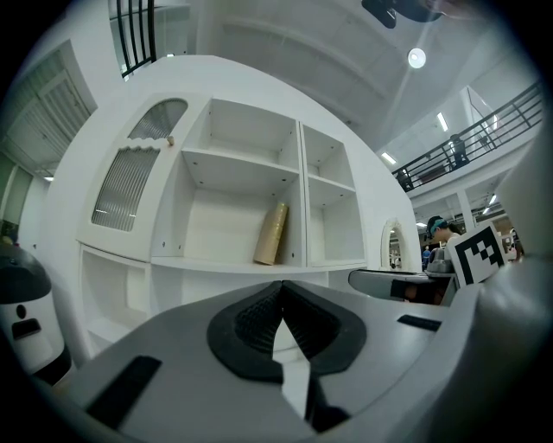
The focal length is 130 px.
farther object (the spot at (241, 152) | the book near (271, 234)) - the spot at (241, 152)
